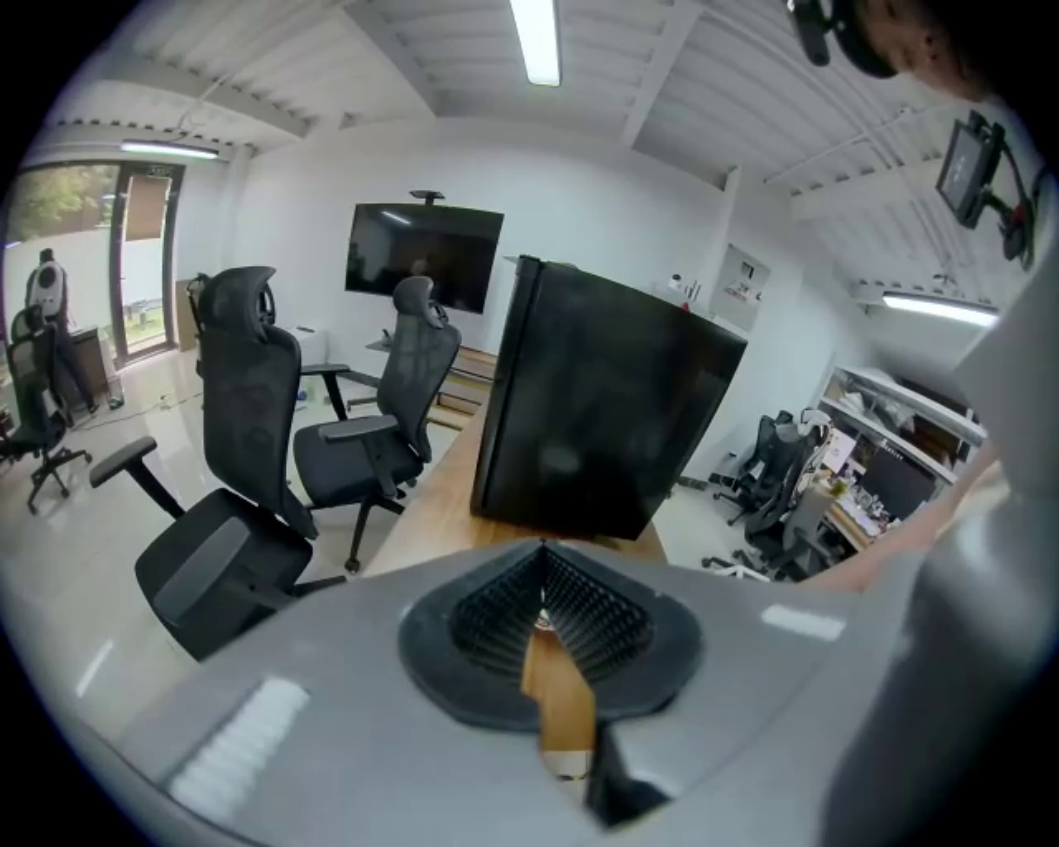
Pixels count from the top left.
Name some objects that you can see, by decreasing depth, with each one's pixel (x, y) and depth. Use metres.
1. wall-mounted black television: [389, 244]; 1.425 m
2. black office chair: [363, 462]; 0.846 m
3. black mini fridge: [604, 389]; 0.369 m

